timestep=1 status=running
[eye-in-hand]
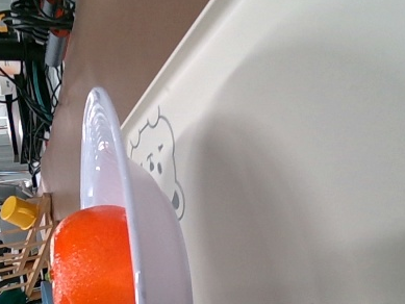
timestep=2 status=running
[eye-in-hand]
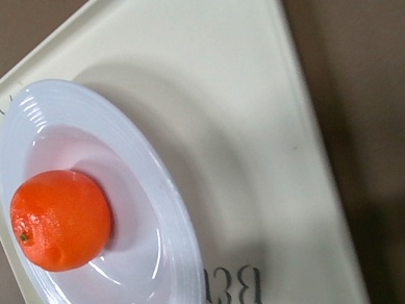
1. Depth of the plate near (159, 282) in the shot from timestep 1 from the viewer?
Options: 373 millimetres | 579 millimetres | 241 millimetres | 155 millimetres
155 millimetres
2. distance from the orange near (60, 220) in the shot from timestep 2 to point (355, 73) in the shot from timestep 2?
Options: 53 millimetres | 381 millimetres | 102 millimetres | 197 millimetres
197 millimetres
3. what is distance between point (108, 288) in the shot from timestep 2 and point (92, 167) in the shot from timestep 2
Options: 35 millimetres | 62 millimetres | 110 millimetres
110 millimetres
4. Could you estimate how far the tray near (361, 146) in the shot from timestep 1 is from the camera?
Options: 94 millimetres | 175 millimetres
175 millimetres
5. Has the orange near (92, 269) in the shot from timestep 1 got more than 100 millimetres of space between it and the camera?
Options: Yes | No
Yes
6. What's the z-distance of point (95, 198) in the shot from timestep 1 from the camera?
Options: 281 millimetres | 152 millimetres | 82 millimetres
281 millimetres
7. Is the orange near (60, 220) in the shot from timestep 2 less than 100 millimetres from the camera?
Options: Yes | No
No
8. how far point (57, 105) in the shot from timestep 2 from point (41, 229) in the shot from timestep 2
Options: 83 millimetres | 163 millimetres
83 millimetres
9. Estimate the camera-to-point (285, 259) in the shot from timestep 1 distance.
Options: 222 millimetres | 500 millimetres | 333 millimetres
222 millimetres
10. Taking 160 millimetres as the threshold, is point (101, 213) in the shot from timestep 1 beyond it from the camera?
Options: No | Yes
Yes
